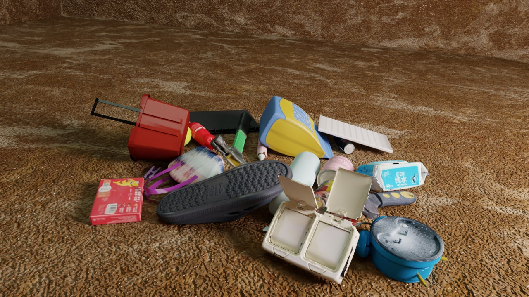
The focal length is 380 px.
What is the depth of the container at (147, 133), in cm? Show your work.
Edge pixels: (91, 114), (189, 114)
Physical span across the view ≈ 23.3 cm
Apparent span = 189 − 91 = 98 px
Depth = focal length × physical span ÷ apparent span = 380 × 23.3 ÷ 98 = 90.3 cm
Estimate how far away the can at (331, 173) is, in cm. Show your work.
Edge pixels: (316, 180), (352, 163)
Physical span across the view ≈ 8.9 cm
Apparent span = √((352 − 316)² + (180 − 163)²) = 40 px
Depth = focal length × physical span ÷ apparent span = 380 × 8.9 ÷ 40 = 84.5 cm
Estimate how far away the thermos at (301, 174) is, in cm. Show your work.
Edge pixels: (308, 151), (273, 214)
Physical span across the view ≈ 15.3 cm
Apparent span = √((308 − 273)² + (214 − 151)²) = 72 px
Depth = focal length × physical span ÷ apparent span = 380 × 15.3 ÷ 72 = 80.8 cm
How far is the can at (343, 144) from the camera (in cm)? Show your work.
Edge pixels: (334, 136), (351, 153)
Physical span across the view ≈ 6.8 cm
Apparent span = √((351 − 334)² + (153 − 136)²) = 24 px
Depth = focal length × physical span ÷ apparent span = 380 × 6.8 ÷ 24 = 107.7 cm
